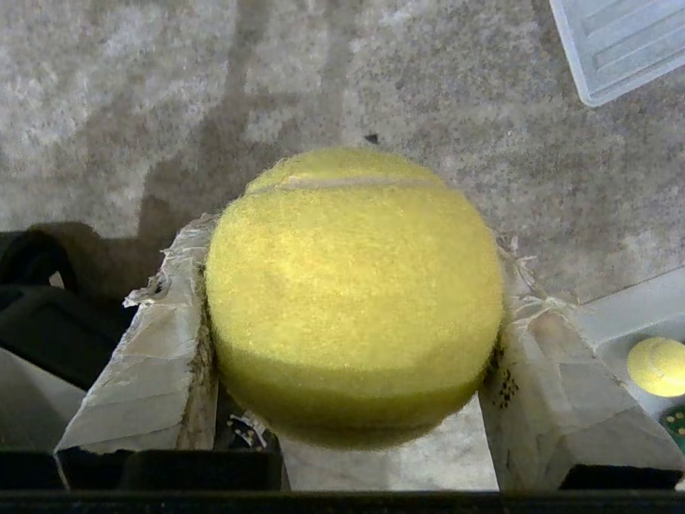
Operator: So how far away from us is the spot at pixel (x=639, y=235) in this picture?
Robot: That's 524 mm.
Operator: What is the true 3D distance from the spot at pixel (x=32, y=363) to the spot at pixel (x=575, y=188)?
Robot: Best guess: 516 mm.
Operator: How far does the spot at pixel (x=486, y=190) lie from the point of view of this shot?
Robot: It's about 498 mm away.
Operator: Which has the larger distance to the camera, the spot at pixel (x=32, y=363) or the spot at pixel (x=649, y=274)?
Robot: It would be the spot at pixel (x=649, y=274).
Operator: How far back from the lens is the spot at pixel (x=607, y=204)?
Robot: About 510 mm from the camera.
